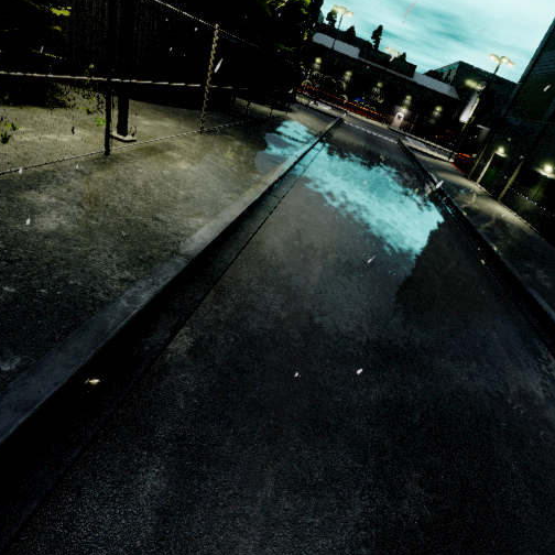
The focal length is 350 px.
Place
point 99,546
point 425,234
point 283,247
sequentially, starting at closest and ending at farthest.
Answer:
point 99,546 < point 283,247 < point 425,234

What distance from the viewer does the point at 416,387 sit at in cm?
467

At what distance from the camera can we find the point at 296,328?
5.04 m

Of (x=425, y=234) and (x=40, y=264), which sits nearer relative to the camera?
(x=40, y=264)

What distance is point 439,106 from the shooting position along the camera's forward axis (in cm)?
6601

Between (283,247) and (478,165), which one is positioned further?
(478,165)

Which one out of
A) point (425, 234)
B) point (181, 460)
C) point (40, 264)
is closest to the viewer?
point (181, 460)

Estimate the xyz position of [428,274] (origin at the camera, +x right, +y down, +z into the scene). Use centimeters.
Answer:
(374, -5, 844)

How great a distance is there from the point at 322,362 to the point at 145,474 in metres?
2.45

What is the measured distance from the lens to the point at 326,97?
61786mm

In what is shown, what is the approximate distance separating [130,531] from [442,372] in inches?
176

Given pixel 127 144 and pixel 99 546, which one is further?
pixel 127 144

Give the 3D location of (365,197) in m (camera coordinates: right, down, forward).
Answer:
(3.31, -2.93, 13.14)

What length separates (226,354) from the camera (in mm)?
4217

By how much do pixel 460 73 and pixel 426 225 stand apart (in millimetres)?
88028

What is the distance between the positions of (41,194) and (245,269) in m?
3.49

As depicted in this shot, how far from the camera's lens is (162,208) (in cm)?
762

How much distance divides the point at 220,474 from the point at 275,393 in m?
1.11

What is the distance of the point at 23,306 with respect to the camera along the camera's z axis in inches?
168

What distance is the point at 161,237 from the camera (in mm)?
6585

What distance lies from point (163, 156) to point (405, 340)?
7684 millimetres

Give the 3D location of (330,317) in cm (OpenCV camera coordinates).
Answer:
(87, 65, 554)

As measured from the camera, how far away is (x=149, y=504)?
2622mm
